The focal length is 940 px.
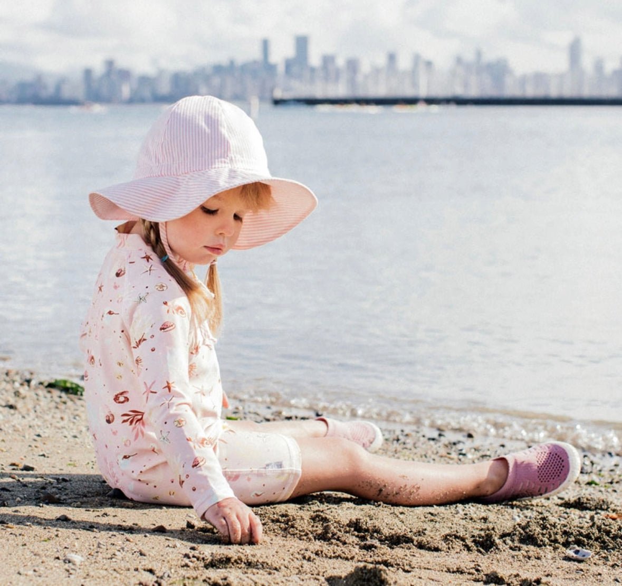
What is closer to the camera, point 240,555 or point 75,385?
point 240,555

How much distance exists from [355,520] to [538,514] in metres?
0.81

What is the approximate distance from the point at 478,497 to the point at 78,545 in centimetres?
161

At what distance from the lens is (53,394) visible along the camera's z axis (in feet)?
18.9

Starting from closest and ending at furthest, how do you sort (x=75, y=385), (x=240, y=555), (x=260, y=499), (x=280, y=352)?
(x=240, y=555), (x=260, y=499), (x=75, y=385), (x=280, y=352)

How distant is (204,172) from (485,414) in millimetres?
3369

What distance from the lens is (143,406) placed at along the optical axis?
3010mm

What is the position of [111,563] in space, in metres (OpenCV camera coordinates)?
(-0.54, 0.74, 2.57)

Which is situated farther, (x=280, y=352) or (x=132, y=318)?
(x=280, y=352)

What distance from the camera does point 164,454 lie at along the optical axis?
2.85m

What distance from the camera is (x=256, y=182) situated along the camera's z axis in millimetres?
3205

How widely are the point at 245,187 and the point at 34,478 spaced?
1429 millimetres

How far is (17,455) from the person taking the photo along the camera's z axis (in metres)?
4.00

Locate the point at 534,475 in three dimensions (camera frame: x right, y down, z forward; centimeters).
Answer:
(87, 71, 367)

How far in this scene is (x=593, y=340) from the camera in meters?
7.50

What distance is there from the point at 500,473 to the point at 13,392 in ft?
10.6

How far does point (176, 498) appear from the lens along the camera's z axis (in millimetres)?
3119

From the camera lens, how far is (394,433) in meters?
5.33

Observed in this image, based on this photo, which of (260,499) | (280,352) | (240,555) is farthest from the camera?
(280,352)

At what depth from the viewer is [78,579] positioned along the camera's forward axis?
96.0 inches

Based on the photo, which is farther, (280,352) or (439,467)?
(280,352)

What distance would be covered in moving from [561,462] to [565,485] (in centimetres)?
9

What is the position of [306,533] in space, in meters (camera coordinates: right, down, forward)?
(-0.01, 0.77, 3.01)
